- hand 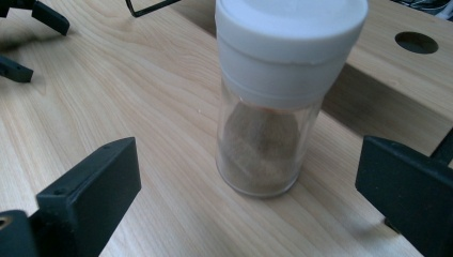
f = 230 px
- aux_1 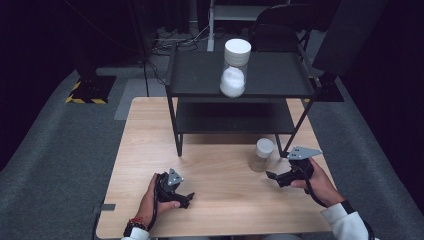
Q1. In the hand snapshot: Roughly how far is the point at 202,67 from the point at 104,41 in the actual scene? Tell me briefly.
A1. It's about 5.1in.

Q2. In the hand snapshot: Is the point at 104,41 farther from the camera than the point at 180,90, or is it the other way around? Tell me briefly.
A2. The point at 104,41 is more distant.

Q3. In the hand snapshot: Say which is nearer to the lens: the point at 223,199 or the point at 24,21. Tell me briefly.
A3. The point at 223,199, it seems.

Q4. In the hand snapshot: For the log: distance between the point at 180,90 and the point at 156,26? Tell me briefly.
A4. Around 4.9in, point to point.

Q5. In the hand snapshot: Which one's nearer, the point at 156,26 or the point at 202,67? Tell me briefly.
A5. The point at 202,67 is the nearer one.

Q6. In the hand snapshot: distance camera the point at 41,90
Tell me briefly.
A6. 9.2in from the camera.

